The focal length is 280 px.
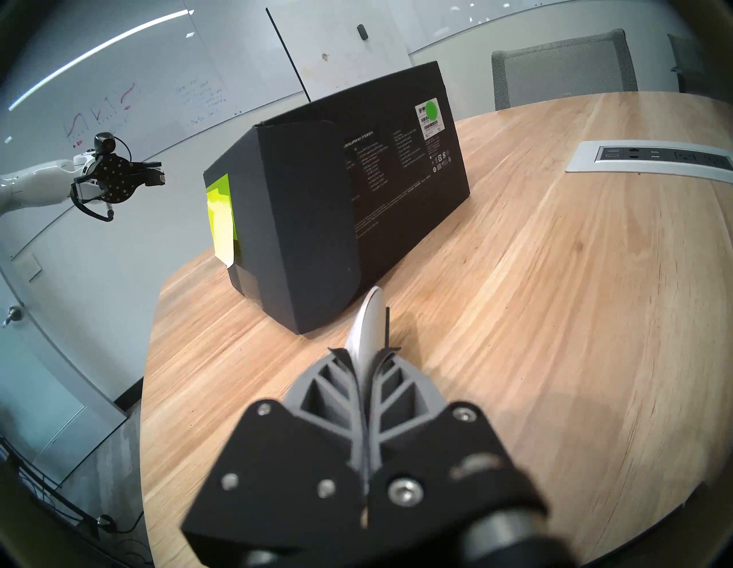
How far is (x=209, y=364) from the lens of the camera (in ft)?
0.834

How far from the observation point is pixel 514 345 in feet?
0.483

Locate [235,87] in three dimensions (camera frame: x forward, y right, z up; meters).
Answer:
(1.764, -0.892, 1.326)

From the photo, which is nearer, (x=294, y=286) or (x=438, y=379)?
(x=438, y=379)

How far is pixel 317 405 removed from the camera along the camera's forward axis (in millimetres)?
94

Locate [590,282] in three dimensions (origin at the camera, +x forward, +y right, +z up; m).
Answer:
(0.158, 0.143, -0.004)

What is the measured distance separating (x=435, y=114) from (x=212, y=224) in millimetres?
288

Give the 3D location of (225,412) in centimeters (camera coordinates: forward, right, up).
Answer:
(19.2, -10.2, -10.1)

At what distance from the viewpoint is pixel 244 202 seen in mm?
222

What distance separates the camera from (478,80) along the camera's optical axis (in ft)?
7.194

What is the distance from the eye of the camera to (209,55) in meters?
1.597

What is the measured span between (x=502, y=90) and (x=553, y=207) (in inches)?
33.60

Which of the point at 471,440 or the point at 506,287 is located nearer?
the point at 471,440

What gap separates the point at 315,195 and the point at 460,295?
0.125m

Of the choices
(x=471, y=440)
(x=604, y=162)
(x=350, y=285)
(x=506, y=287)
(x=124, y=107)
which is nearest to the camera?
(x=471, y=440)

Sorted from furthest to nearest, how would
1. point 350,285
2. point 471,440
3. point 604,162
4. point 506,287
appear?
point 604,162 → point 350,285 → point 506,287 → point 471,440

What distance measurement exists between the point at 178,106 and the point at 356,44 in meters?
1.433

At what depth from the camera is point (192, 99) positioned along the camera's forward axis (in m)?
1.610

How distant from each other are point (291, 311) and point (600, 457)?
0.647 ft

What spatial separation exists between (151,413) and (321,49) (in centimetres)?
241.1

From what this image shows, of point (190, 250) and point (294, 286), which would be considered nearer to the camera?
point (294, 286)

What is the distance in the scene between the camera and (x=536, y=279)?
180mm

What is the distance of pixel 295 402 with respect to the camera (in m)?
0.084
